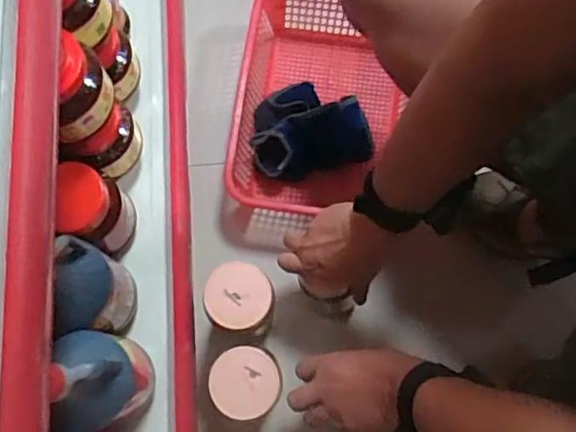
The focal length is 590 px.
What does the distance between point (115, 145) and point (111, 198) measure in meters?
0.056

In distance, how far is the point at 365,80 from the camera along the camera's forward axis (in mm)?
906

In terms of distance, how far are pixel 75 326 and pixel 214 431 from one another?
31.0 cm

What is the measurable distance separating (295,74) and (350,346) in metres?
0.417

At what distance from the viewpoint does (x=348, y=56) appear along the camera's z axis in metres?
0.919

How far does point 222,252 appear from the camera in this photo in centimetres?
82.8

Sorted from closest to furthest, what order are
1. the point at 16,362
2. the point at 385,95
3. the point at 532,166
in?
1. the point at 16,362
2. the point at 532,166
3. the point at 385,95

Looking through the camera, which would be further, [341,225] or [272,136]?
[272,136]

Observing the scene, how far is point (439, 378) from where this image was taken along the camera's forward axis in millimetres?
517

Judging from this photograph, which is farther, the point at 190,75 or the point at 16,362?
the point at 190,75

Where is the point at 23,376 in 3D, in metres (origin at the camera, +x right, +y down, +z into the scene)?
(-0.193, 0.117, 0.418)

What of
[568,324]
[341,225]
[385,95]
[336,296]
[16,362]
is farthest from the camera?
[385,95]

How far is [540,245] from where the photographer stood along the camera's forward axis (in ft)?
2.688

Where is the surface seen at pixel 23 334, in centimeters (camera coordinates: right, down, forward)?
(-19.9, 8.9, 43.1)

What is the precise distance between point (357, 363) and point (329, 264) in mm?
115

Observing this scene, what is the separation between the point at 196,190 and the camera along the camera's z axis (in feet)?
2.773

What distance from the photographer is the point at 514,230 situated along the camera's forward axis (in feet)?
2.700

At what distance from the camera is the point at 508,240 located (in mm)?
826

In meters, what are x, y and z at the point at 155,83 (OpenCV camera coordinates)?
(-0.169, -0.170, 0.743)

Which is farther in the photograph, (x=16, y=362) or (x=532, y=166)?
(x=532, y=166)

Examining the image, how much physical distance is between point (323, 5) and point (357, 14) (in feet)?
0.979

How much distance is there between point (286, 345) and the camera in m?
0.820

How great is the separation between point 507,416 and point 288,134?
19.83 inches
